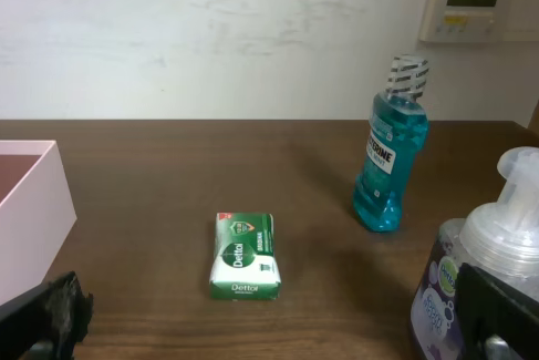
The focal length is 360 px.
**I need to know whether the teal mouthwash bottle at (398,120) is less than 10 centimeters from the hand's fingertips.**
Nope

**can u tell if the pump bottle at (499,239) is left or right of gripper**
Pretty sure it's right.

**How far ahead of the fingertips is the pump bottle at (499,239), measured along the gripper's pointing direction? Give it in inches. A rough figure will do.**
3 inches more.

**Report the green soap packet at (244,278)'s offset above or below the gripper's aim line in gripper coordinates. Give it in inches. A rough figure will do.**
The gripper should go 5 inches down.

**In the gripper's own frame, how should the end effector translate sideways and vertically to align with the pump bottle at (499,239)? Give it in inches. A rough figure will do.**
Move the gripper 5 inches right and 2 inches down.

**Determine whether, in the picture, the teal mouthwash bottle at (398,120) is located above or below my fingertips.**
In the picture, the teal mouthwash bottle at (398,120) is above the fingertips.

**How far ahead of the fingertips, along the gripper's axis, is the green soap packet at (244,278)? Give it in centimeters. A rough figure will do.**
Roughly 15 centimeters.

